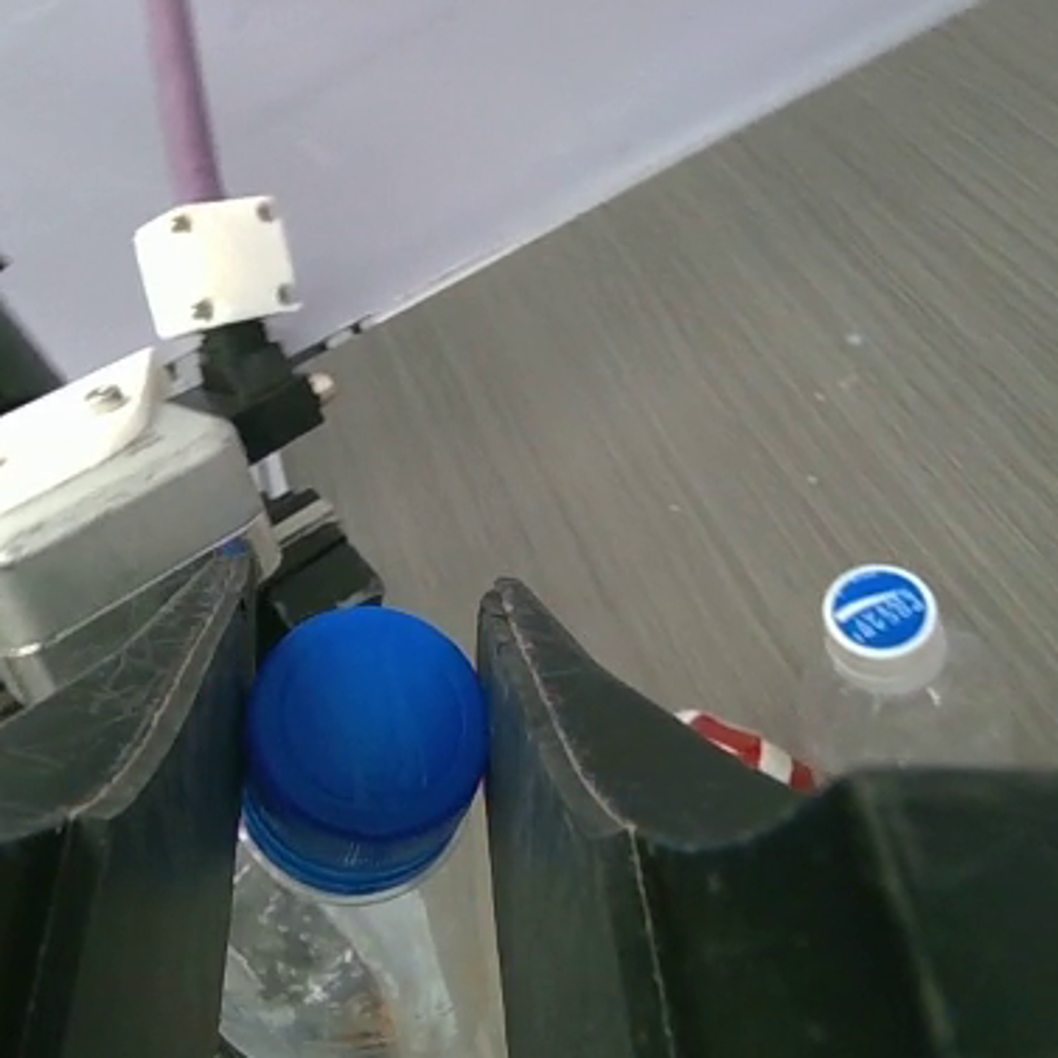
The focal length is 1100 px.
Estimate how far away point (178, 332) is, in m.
0.164
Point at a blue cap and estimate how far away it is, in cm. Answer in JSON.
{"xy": [366, 722], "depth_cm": 13.0}
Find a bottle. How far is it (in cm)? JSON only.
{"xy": [902, 694], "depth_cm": 30.7}
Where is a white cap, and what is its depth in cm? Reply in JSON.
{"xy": [882, 624], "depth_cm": 29.8}
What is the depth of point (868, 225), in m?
0.662
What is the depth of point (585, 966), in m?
0.070
